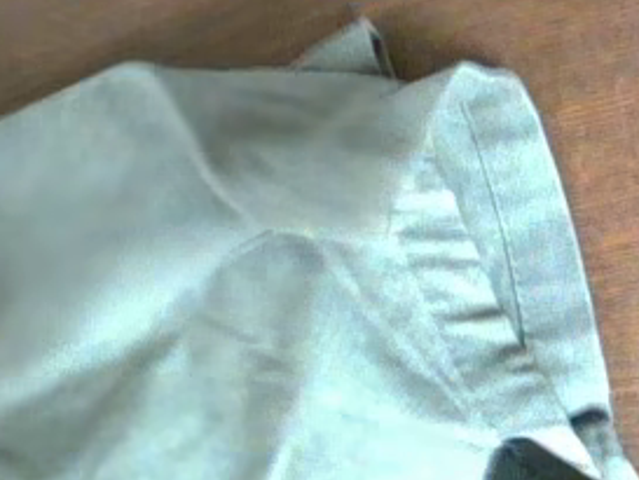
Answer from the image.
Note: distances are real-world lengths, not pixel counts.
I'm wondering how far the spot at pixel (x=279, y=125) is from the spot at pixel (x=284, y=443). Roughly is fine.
~9 cm

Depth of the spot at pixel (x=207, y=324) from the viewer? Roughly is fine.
~23 cm

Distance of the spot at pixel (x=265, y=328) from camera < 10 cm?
no

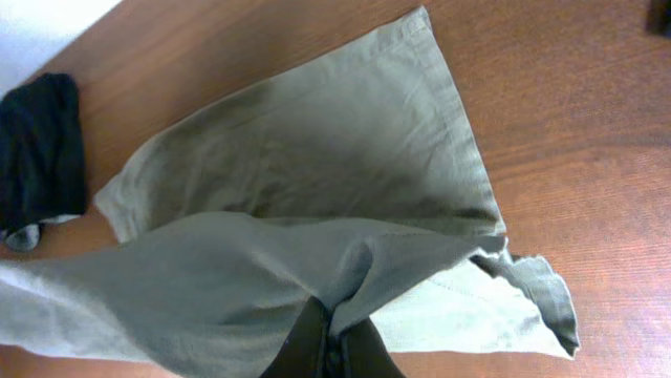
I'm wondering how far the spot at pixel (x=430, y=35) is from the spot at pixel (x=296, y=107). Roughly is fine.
~16 cm

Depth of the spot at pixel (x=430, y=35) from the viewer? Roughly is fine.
~32 cm

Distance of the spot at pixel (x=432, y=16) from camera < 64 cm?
yes

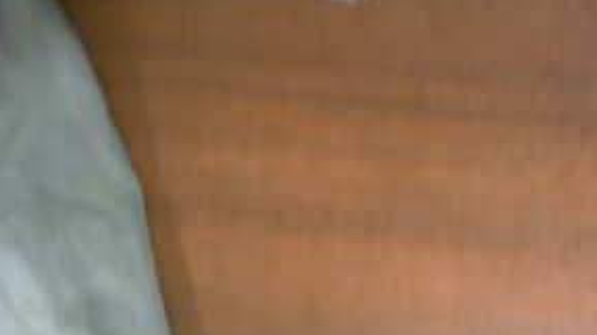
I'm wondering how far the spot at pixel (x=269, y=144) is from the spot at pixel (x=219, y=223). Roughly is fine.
~5 cm

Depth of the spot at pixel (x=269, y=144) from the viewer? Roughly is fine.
~38 cm

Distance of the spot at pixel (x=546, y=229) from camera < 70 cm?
yes

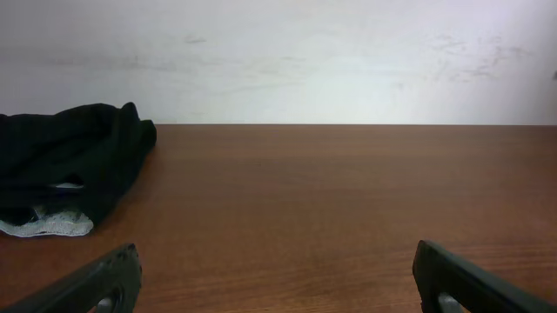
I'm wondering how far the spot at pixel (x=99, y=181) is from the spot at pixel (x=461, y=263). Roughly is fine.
~35 cm

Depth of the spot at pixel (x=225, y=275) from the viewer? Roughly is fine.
~29 cm

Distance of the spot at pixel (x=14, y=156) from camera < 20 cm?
no

